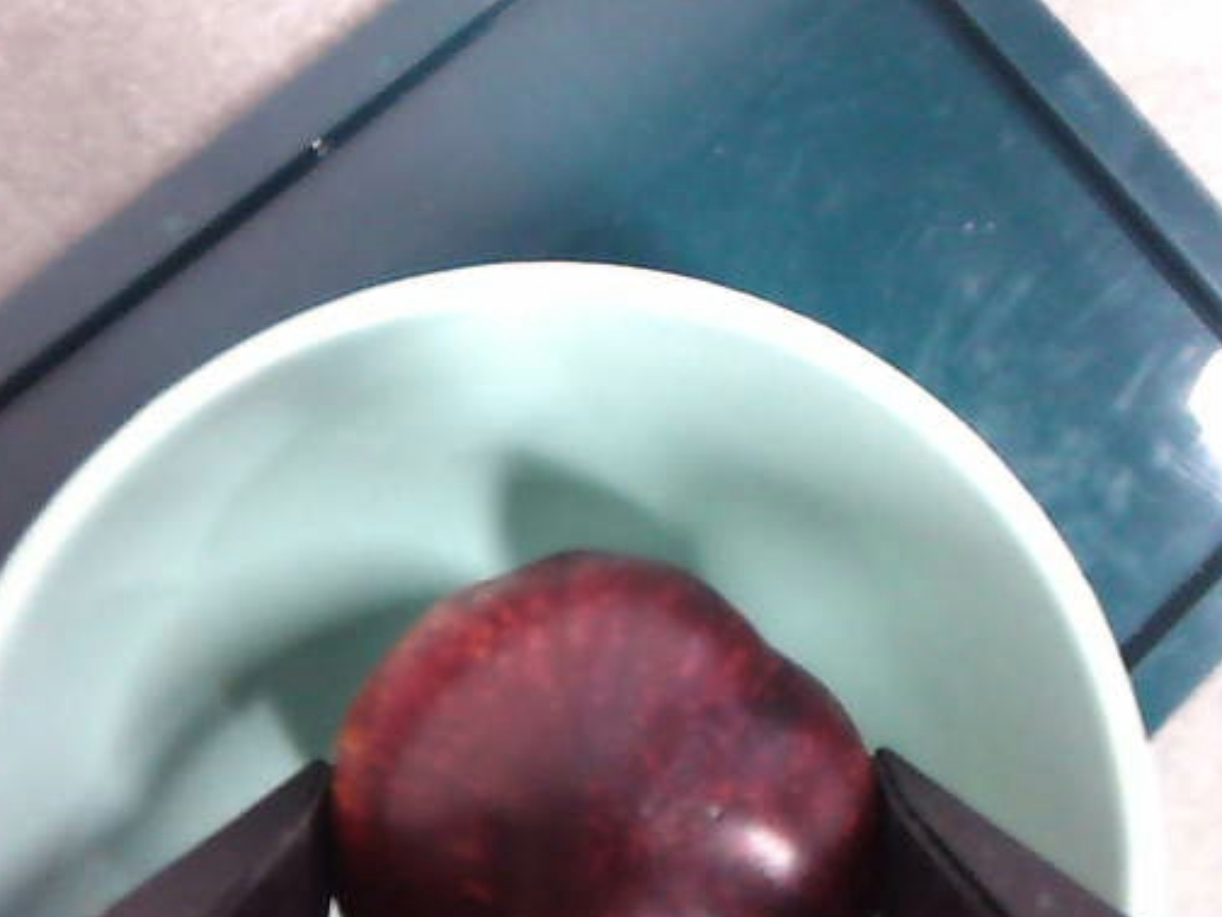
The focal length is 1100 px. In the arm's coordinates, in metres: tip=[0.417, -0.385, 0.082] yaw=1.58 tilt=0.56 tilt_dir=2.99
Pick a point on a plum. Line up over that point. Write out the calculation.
Plum: pixel (607, 823)
Spot straight below the gripper: (616, 787)
Offset right in the picture ~ -0.003 m
Offset up in the picture ~ -0.002 m
Picture right, in the arm's axes = (cos(yaw), sin(yaw)) = (cos(1.58), sin(1.58)) = (-0.009, 1.000)
Picture up, in the arm's axes = (-sin(yaw), cos(yaw)) = (-1.000, -0.009)
Move = offset right * picture right + offset up * picture up = -0.003 * (-0.009, 1.000) + (-0.002) * (-1.000, -0.009) = (0.002, -0.003) m
Goal = tip + move = (0.417, -0.385) + (0.002, -0.003) = (0.419, -0.388) m
Length of the move = sqrt(0.002**2 + (-0.003)**2) = 0.004 m
Lined up to begin with (within 0.02 m)? 0.004 < 0.02, so yes
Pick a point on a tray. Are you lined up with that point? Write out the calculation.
Tray: pixel (835, 158)
Spot straight below the gripper: (616, 787)
Offset right in the picture ~ 0.040 m
Offset up in the picture ~ 0.098 m
Picture right, in the arm's axes = (cos(yaw), sin(yaw)) = (cos(1.58), sin(1.58)) = (-0.009, 1.000)
Picture up, in the arm's axes = (-sin(yaw), cos(yaw)) = (-1.000, -0.009)
Move = offset right * picture right + offset up * picture up = 0.040 * (-0.009, 1.000) + 0.098 * (-1.000, -0.009) = (-0.098, 0.039) m
Goal = tip + move = (0.417, -0.385) + (-0.098, 0.039) = (0.319, -0.346) m
Length of the move = sqrt((-0.098)**2 + 0.039**2) = 0.105 m
Lined up (within 0.02 m)? 0.105 >= 0.02, so no
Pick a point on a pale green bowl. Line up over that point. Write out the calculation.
Pale green bowl: pixel (180, 571)
Spot straight below the gripper: (616, 787)
Offset right in the picture ~ -0.050 m
Offset up in the picture ~ 0.024 m
Picture right, in the arm's axes = (cos(yaw), sin(yaw)) = (cos(1.58), sin(1.58)) = (-0.009, 1.000)
Picture up, in the arm's axes = (-sin(yaw), cos(yaw)) = (-1.000, -0.009)
Move = offset right * picture right + offset up * picture up = -0.050 * (-0.009, 1.000) + 0.024 * (-1.000, -0.009) = (-0.024, -0.050) m
Goal = tip + move = (0.417, -0.385) + (-0.024, -0.050) = (0.393, -0.435) m
Length of the move = sqrt((-0.024)**2 + (-0.050)**2) = 0.055 m
Lined up to begin with (within 0.02 m)? 0.055 >= 0.02, so no
